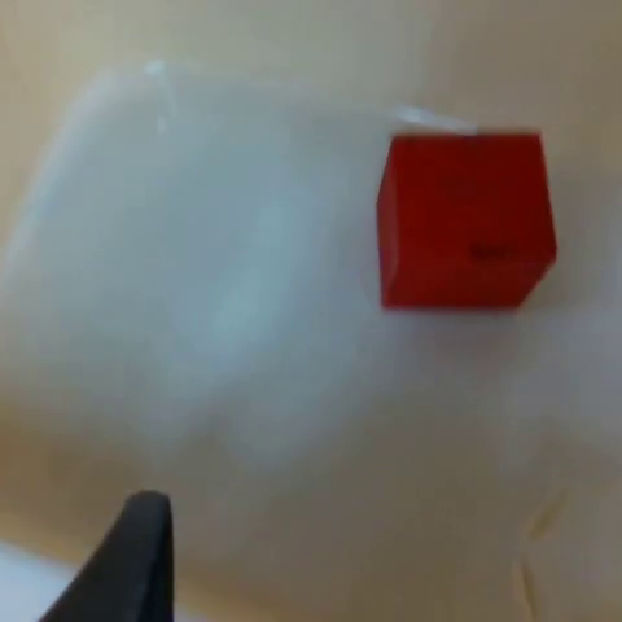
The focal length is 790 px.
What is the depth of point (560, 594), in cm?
25.3
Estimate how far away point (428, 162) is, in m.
0.259
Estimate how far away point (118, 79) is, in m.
0.331
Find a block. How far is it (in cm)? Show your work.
Position in the image: (465, 220)
Edge pixels: (467, 135), (467, 309)
Apparent span = 309 - 135 = 174 px
Real span ~ 6.0 cm
Depth = focal length * real span / apparent span = 790 * 6.0 / 174 = 27.2 cm
